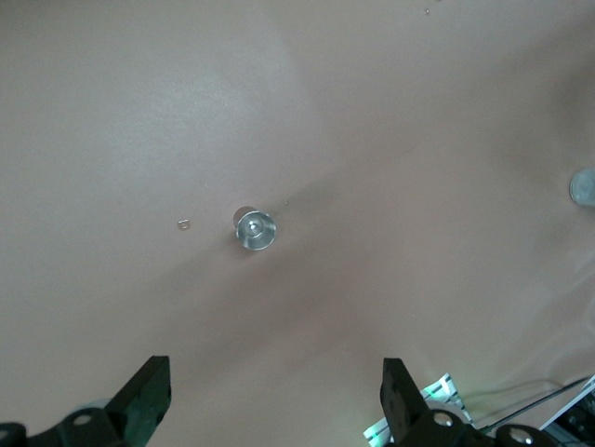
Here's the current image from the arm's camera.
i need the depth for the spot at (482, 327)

691 mm

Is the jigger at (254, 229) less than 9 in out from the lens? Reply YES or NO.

NO

